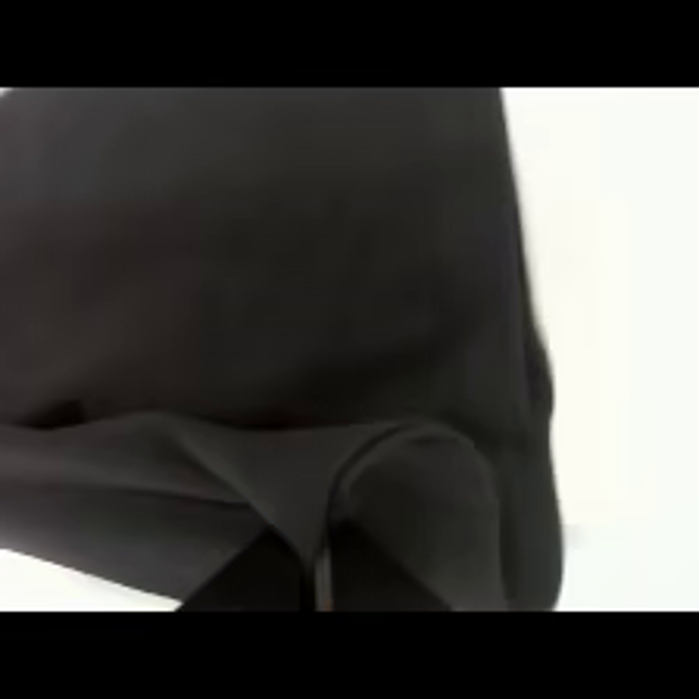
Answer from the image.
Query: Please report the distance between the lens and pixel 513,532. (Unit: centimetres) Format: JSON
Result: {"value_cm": 21.1}
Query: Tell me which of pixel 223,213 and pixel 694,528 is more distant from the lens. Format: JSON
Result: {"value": "pixel 223,213"}
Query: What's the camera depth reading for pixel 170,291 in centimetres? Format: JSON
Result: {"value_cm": 23.2}
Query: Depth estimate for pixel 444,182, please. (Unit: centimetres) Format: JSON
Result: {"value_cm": 19.7}
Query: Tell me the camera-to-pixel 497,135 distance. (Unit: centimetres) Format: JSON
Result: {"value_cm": 18.9}
